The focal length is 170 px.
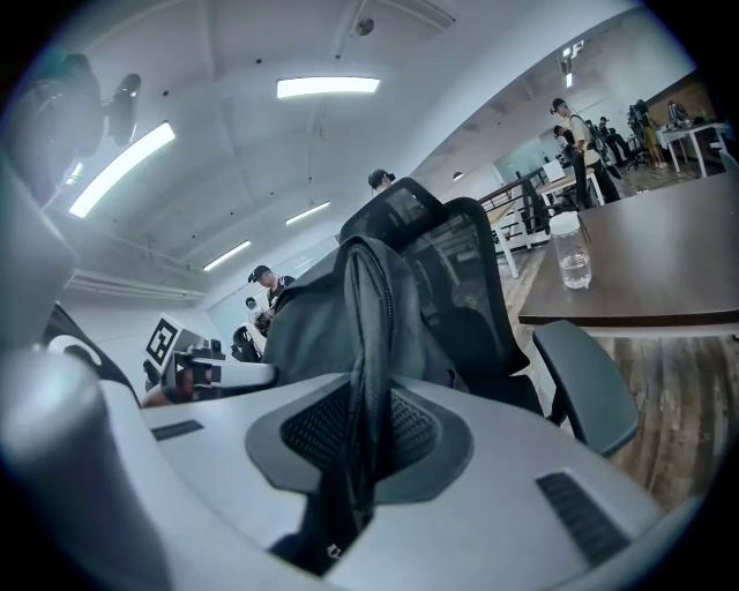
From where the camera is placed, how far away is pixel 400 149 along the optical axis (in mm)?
2912

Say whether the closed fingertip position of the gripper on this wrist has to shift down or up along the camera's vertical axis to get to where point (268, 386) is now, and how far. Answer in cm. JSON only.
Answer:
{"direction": "down", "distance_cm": 5.8}

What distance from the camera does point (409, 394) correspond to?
0.08 meters

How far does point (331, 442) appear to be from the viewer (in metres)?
0.08

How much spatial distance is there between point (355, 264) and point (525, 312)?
42.9 centimetres

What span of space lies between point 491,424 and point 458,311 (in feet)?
1.58

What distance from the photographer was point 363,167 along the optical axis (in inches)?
144.16

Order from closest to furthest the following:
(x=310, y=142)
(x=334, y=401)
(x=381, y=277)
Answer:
(x=334, y=401) < (x=381, y=277) < (x=310, y=142)

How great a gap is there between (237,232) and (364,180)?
3463 mm

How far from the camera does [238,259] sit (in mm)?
4112

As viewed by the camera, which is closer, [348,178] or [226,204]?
[226,204]

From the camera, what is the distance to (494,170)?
3.69 m

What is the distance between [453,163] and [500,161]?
1363 mm

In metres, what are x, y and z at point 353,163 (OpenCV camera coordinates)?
(-0.371, -2.977, 3.548)

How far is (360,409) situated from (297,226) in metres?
5.33

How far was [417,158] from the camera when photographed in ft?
9.03

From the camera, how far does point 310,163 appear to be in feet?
10.52

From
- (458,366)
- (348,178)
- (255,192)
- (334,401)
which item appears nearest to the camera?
(334,401)

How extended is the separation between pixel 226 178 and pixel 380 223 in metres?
3.51

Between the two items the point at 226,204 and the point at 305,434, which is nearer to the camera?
the point at 305,434

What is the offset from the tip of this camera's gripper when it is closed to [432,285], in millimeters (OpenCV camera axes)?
(196, -68, 404)

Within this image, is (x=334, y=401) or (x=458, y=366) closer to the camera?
(x=334, y=401)

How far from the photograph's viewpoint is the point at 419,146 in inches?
100.33

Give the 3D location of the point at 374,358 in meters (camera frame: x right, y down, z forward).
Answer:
(0.003, 0.039, 0.097)

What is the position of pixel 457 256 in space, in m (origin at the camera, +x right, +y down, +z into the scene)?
(0.244, -0.094, 0.450)

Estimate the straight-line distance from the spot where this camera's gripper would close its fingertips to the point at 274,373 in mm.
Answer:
130

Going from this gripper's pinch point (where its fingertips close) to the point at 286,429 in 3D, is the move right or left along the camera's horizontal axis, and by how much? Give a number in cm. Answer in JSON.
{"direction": "left", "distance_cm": 2.5}
